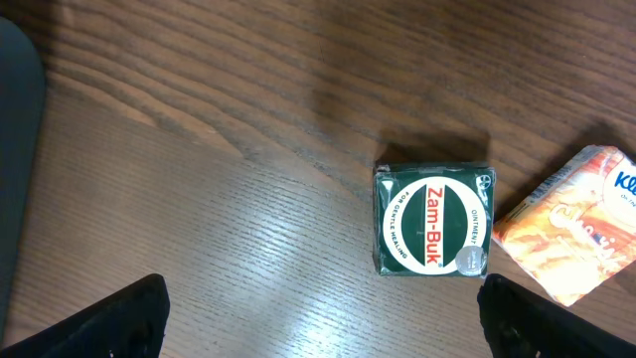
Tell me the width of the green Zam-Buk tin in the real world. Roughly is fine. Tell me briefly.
62 millimetres
